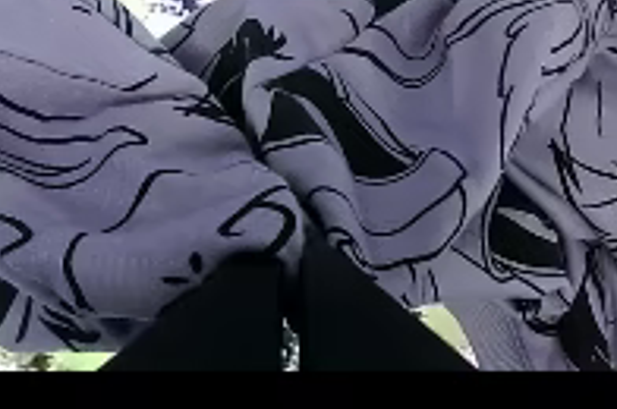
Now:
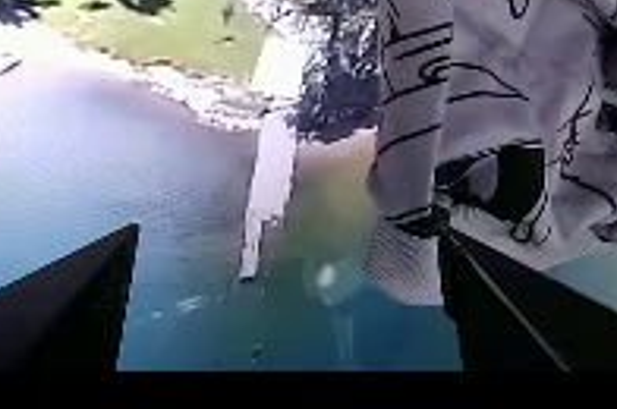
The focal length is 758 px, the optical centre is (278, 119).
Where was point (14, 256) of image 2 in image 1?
out of view
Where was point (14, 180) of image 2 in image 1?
out of view
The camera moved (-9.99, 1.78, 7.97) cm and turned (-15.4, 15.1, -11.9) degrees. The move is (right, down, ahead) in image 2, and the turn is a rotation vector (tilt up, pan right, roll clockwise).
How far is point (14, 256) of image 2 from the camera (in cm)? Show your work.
In image 1: out of view, so can't triangulate
Depth ≈ 22.3 cm
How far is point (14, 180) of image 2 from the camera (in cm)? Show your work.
In image 1: out of view, so can't triangulate
Depth ≈ 21.4 cm
